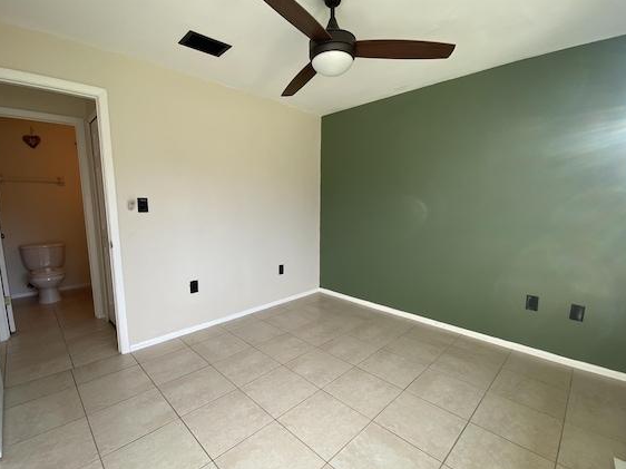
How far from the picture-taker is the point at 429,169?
295 cm

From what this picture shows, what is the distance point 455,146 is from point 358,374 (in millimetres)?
2219

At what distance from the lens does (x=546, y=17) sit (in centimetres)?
187

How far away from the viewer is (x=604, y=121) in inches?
85.1

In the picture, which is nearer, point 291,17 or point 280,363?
point 291,17

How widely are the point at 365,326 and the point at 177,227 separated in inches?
82.6

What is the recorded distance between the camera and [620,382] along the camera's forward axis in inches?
83.8

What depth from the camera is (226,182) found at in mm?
2899

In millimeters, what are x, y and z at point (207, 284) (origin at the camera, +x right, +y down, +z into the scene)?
(-1083, 518, 2834)

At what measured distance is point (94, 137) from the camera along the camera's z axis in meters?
2.68

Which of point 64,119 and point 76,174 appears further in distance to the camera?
point 76,174

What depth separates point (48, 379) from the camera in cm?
190

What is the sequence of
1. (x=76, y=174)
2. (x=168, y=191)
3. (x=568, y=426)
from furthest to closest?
(x=76, y=174) > (x=168, y=191) > (x=568, y=426)

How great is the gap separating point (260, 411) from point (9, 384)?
5.88 feet

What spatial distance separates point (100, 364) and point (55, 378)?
0.91 feet

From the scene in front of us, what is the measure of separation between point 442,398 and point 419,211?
69.8 inches

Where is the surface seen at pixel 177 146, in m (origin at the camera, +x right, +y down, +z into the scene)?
(-1.21, -0.78, 2.52)

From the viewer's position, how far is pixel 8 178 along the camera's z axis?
343 cm

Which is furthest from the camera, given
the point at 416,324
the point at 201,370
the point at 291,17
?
the point at 416,324

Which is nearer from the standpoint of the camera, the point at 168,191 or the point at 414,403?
the point at 414,403

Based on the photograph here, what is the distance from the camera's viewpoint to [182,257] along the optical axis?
2620 millimetres

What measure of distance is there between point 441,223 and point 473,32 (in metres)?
1.52

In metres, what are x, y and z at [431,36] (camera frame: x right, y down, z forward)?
(0.79, -1.33, 2.04)
